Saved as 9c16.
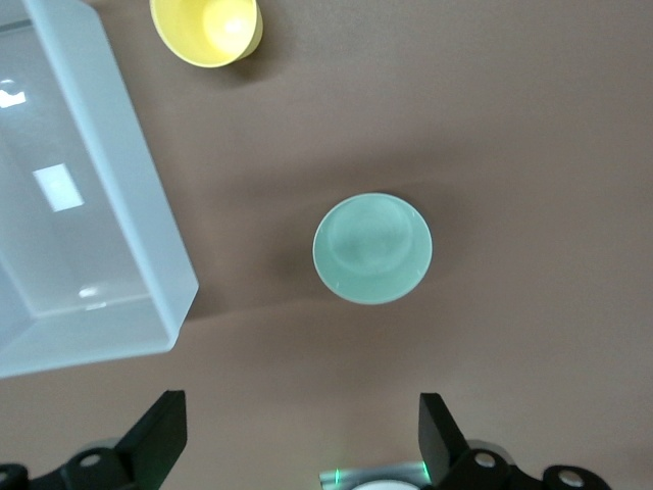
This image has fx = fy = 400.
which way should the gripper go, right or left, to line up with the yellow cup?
left
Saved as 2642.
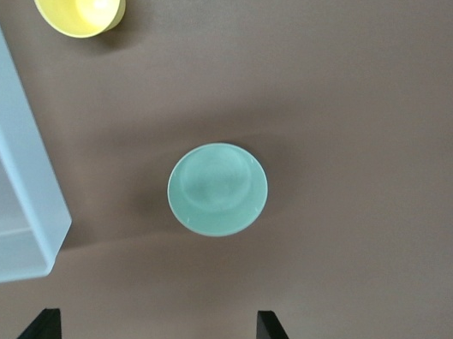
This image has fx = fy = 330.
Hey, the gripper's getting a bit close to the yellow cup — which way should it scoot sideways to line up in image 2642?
left
